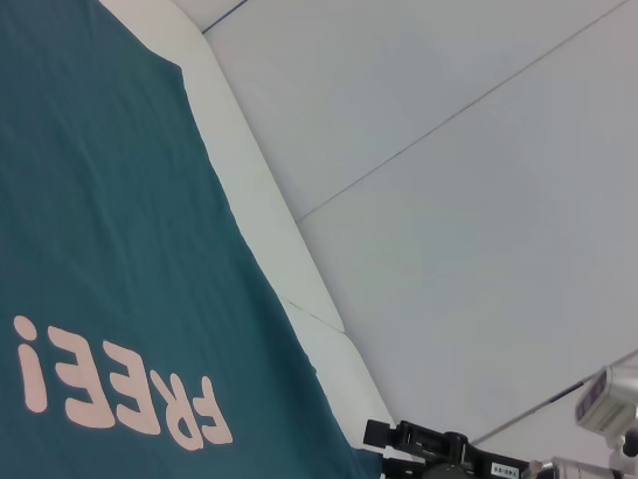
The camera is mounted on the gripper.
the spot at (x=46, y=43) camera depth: 53.6 cm.
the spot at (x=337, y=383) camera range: 73.7 cm.
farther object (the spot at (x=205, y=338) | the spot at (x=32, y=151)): The spot at (x=205, y=338).
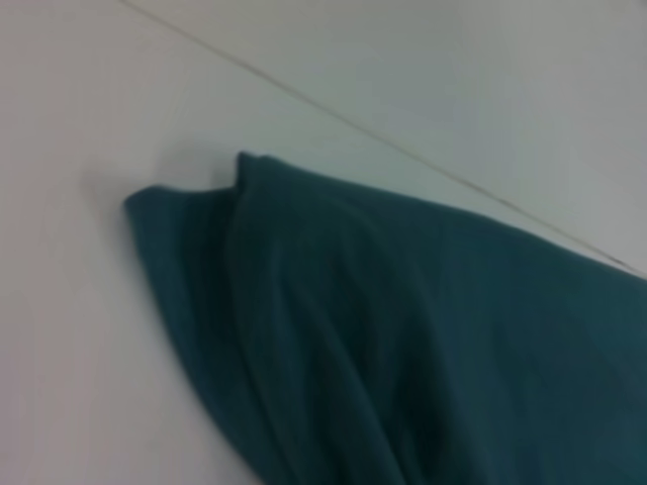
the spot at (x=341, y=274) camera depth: 24.2 cm.
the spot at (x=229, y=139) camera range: 25.1 cm.
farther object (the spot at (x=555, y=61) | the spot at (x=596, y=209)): The spot at (x=555, y=61).
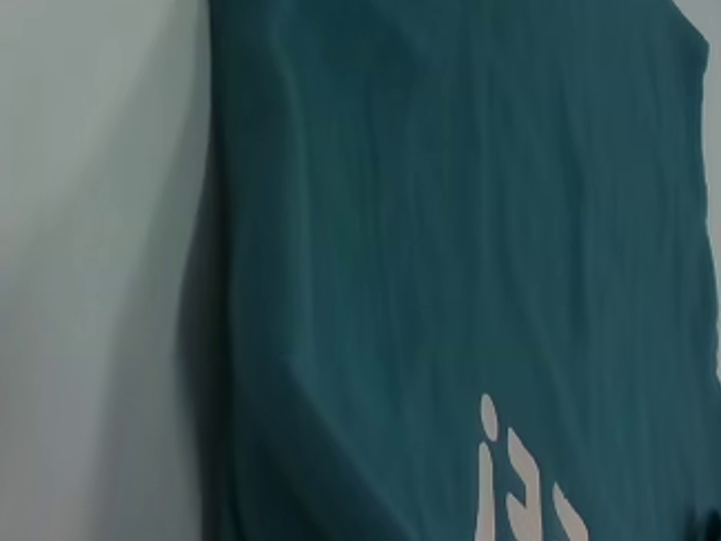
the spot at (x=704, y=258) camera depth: 74.2 cm.
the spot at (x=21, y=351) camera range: 19.7 cm.
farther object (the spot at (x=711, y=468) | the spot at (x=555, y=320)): The spot at (x=711, y=468).
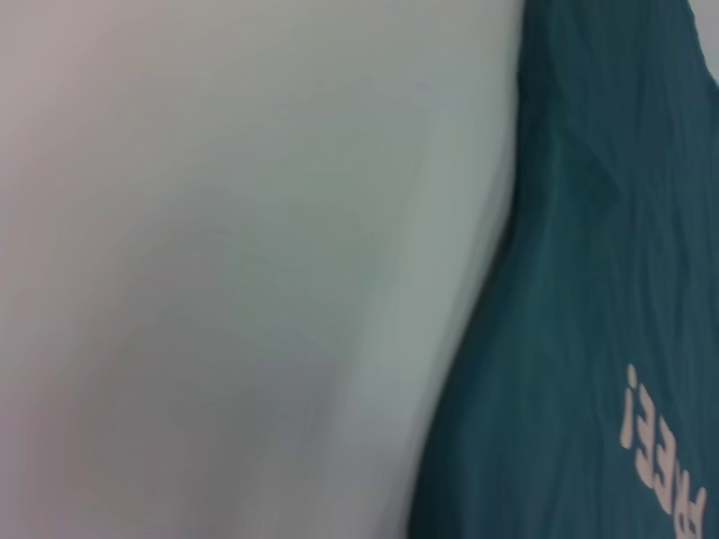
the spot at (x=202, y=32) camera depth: 15.3 cm.
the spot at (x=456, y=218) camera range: 24.2 cm.
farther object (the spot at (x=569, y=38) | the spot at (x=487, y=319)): The spot at (x=569, y=38).
